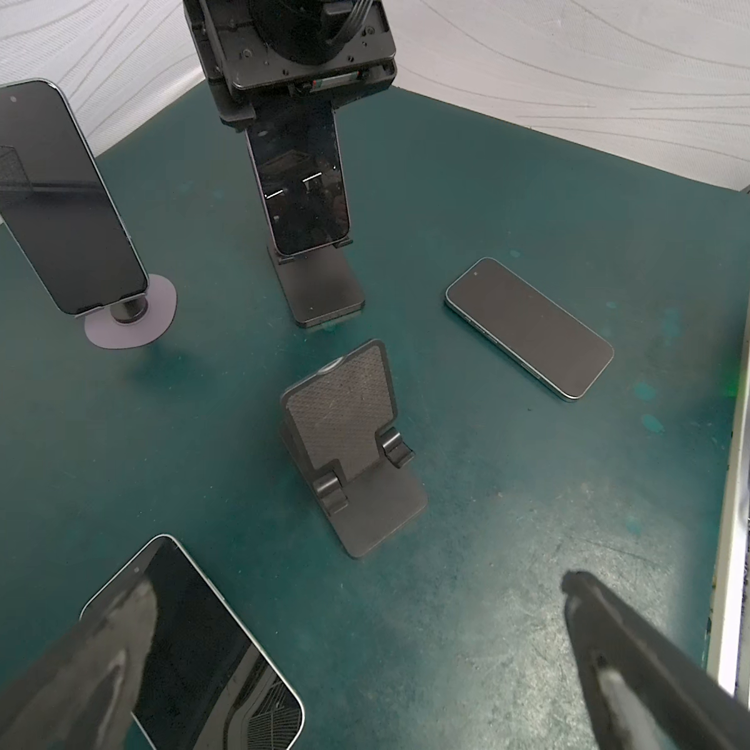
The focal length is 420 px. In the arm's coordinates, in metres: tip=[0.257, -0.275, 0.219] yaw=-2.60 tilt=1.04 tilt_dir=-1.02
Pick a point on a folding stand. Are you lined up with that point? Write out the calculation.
Folding stand: pixel (347, 446)
Going straight down, the gripper lands at: (358, 636)
Offset right in the picture: about -0.007 m
Offset up in the picture: about 0.094 m
Picture right, in the arm's axes = (cos(yaw), sin(yaw)) = (cos(-2.60), sin(-2.60)) = (-0.857, -0.516)
Picture up, in the arm's axes = (-sin(yaw), cos(yaw)) = (0.516, -0.857)
Move = offset right * picture right + offset up * picture up = -0.007 * (-0.857, -0.516) + 0.094 * (0.516, -0.857) = (0.055, -0.077) m
Target = tip + move = (0.257, -0.275) + (0.055, -0.077) = (0.312, -0.352) m
Length of the move = sqrt(0.055^2 + (-0.077)^2) = 0.095 m
Lined up (within 0.02 m)? 0.095 >= 0.02, so no
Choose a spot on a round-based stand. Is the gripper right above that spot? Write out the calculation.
Round-based stand: pixel (113, 334)
Going straight down, the gripper lands at: (358, 636)
Offset right in the picture: about -0.226 m
Offset up in the picture: about 0.224 m
Picture right, in the arm's axes = (cos(yaw), sin(yaw)) = (cos(-2.60), sin(-2.60)) = (-0.857, -0.516)
Picture up, in the arm's axes = (-sin(yaw), cos(yaw)) = (0.516, -0.857)
Move = offset right * picture right + offset up * picture up = -0.226 * (-0.857, -0.516) + 0.224 * (0.516, -0.857) = (0.309, -0.075) m
Target = tip + move = (0.257, -0.275) + (0.309, -0.075) = (0.566, -0.350) m
Length of the move = sqrt(0.309^2 + (-0.075)^2) = 0.318 m
Lined up (within 0.02 m)? 0.318 >= 0.02, so no
